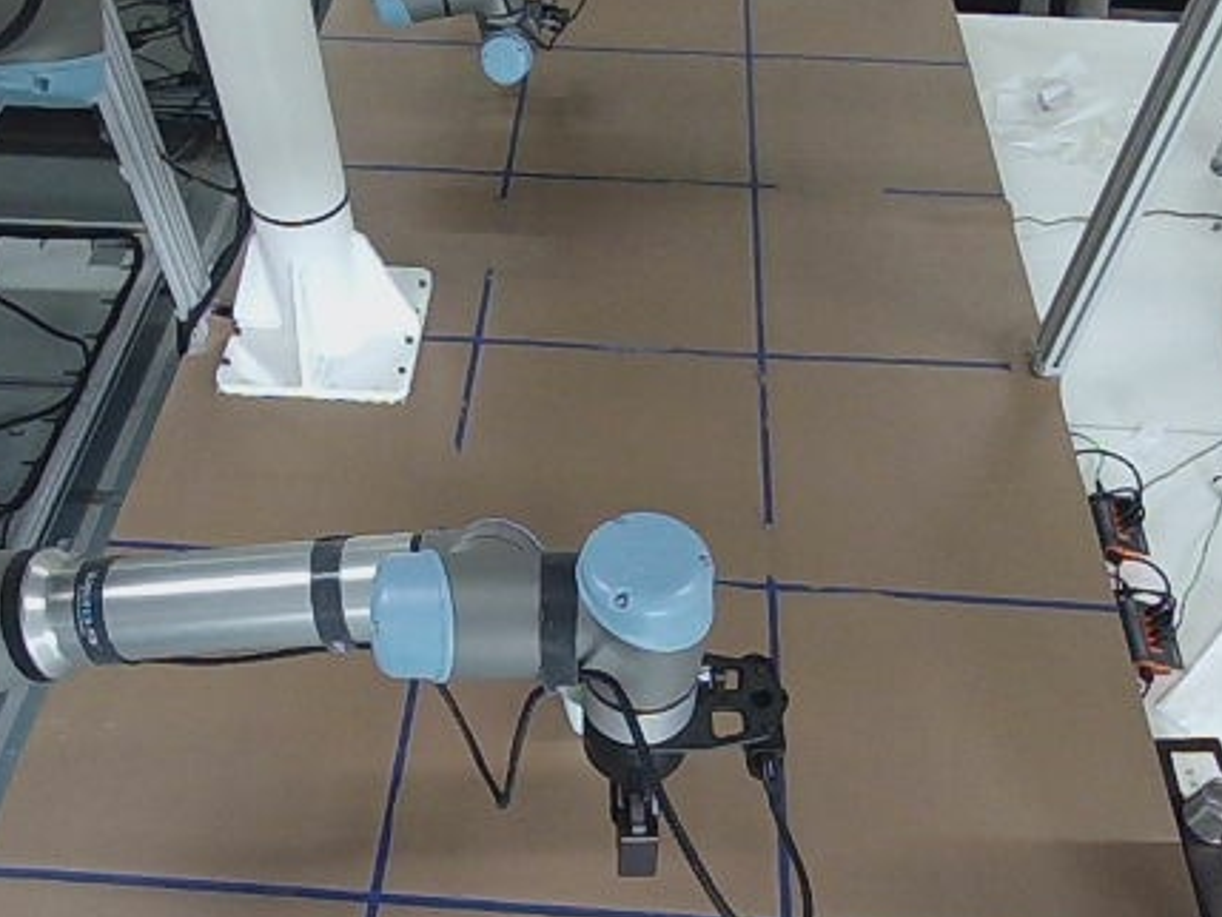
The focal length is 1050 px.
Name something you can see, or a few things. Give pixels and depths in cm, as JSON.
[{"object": "clear plastic bag", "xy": [1052, 115], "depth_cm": 194.8}, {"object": "silver metal cup", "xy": [1212, 807], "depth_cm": 108.4}]
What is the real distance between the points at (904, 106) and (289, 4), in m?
1.176
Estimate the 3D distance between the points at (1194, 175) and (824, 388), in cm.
102.1
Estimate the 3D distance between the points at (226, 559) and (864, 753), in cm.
69.8
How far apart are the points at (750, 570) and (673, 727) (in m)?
0.611
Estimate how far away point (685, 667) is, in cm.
61.0
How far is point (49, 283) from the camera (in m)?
2.660
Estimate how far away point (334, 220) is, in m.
1.298
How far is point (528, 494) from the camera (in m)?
1.315
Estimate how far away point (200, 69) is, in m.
1.157
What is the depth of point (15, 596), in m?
0.708
